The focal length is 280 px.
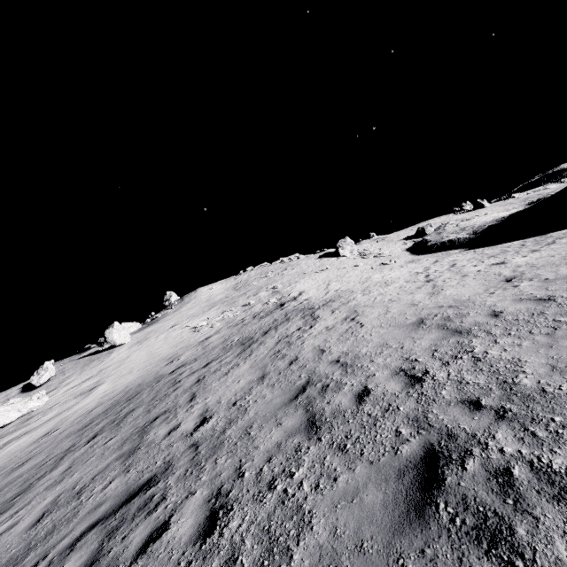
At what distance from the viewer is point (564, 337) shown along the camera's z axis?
479 cm

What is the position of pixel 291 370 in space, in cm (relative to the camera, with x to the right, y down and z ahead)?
(26, 270, 877)

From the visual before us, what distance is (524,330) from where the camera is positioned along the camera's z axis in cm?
565

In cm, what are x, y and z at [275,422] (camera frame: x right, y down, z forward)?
(-18, 301, 614)

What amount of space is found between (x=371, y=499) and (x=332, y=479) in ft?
2.37

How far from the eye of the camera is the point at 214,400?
29.7 ft

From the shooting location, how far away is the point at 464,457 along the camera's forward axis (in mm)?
3230

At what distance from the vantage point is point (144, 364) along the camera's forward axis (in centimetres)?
2095

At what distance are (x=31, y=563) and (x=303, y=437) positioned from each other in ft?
17.8

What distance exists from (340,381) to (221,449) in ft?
9.88

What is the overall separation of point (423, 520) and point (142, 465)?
6825 mm

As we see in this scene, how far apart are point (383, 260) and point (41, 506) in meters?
36.6

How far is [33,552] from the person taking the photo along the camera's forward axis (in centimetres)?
550

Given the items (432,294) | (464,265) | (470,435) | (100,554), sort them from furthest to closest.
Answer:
(464,265) → (432,294) → (100,554) → (470,435)

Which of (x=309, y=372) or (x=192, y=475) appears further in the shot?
(x=309, y=372)

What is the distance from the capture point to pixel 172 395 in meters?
11.5

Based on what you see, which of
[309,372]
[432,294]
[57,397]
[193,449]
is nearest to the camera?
[193,449]

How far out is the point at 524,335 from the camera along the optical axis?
545cm

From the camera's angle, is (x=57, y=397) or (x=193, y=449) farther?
(x=57, y=397)

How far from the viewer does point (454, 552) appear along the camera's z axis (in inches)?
93.0

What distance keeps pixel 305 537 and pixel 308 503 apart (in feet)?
1.56

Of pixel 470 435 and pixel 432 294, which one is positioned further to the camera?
pixel 432 294

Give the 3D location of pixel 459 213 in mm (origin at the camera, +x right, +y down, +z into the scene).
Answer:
(44624, -17647, 71938)
